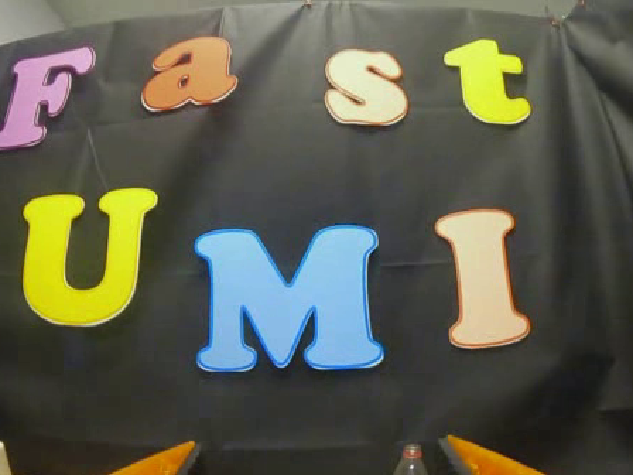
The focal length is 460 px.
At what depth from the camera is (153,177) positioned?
912 mm

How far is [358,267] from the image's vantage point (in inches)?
33.50

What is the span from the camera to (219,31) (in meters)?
1.041

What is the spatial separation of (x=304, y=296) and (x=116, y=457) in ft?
1.773

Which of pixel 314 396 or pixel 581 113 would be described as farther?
pixel 581 113

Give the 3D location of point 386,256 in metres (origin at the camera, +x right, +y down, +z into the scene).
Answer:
(0.133, 0.041, 0.858)

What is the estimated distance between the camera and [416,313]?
2.712 ft

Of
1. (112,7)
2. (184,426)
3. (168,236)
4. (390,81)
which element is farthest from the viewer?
(112,7)

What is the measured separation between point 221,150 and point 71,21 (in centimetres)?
255.5

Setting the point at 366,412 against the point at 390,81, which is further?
the point at 390,81

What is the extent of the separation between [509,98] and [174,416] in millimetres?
1074

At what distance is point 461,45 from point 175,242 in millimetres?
872

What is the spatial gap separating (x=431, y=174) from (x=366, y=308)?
0.340 meters

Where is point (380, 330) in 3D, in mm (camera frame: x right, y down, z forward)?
(120, 194, 819)

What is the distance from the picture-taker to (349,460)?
758 millimetres

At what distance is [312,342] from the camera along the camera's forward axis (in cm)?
81.4

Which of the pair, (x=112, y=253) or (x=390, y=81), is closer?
(x=112, y=253)

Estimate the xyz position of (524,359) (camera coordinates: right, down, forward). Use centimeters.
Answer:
(40.6, 26.5, 78.9)

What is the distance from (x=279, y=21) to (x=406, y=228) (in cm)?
68.9

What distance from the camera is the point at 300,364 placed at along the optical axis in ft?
2.646

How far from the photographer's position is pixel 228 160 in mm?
921

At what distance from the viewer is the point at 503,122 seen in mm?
947

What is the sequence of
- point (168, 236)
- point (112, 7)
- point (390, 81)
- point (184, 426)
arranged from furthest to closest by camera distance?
1. point (112, 7)
2. point (390, 81)
3. point (168, 236)
4. point (184, 426)
